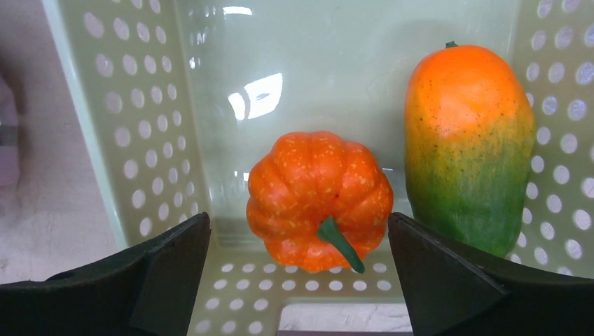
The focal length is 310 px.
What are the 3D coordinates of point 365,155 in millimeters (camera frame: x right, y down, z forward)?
(32, -9, 156)

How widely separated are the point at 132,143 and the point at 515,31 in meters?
0.206

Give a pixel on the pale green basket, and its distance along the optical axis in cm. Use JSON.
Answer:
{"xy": [120, 126], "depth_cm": 13.0}

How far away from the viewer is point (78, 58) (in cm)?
11.0

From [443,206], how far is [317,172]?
6.3 cm

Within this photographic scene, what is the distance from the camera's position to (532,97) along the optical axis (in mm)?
155

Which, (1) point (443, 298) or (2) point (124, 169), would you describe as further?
(2) point (124, 169)

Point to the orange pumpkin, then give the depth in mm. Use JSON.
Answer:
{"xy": [318, 199], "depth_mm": 150}

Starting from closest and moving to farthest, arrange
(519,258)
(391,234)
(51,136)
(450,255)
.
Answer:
(450,255) < (391,234) < (519,258) < (51,136)

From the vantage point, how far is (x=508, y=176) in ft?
0.454

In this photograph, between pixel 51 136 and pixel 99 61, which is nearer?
pixel 99 61

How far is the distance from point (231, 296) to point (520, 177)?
16.8 cm

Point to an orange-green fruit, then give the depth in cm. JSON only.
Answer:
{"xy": [470, 147], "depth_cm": 13.5}

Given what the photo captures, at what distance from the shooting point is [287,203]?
0.149 metres

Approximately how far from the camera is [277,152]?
6.09 inches

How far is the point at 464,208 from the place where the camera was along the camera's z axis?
0.471 feet

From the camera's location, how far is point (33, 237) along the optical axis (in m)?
0.240

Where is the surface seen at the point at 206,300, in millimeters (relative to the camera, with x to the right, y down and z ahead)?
(-58, 77, 181)

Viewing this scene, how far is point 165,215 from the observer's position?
0.163m

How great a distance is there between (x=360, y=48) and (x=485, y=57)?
67 millimetres
